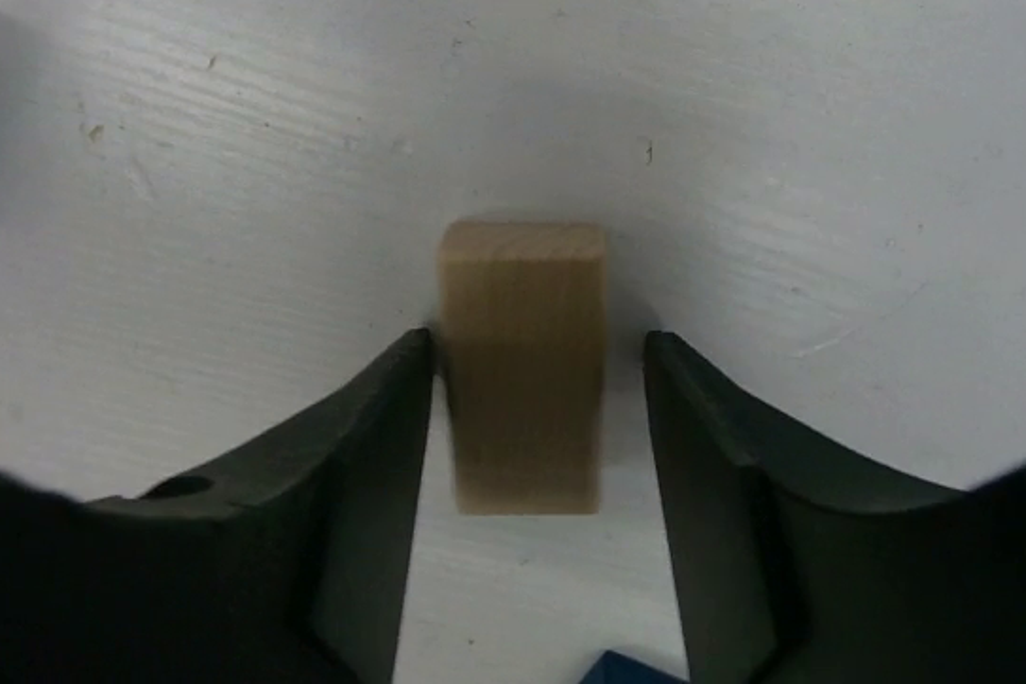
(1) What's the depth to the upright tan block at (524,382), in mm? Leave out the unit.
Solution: 136
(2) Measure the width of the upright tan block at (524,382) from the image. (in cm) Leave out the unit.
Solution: 3.0
